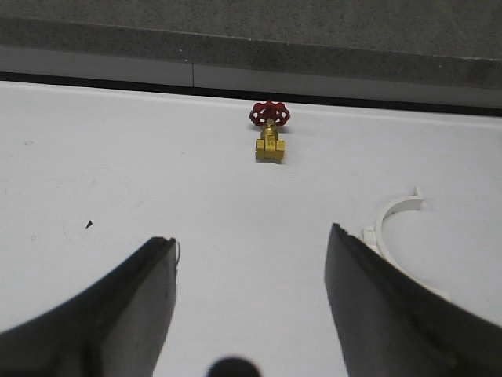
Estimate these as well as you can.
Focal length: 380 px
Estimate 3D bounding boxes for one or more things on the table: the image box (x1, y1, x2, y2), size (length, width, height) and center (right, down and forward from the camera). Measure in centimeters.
- brass valve with red handle: [249, 100, 290, 161]; [8.6, 5.2, 4.2]; [2.6, -7.6, 48.0] cm

